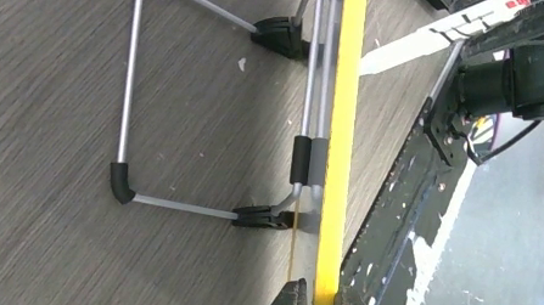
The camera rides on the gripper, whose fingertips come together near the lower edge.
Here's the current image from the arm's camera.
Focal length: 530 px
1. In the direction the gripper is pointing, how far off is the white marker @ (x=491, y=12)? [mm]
104
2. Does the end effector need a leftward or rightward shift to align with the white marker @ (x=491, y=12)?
right
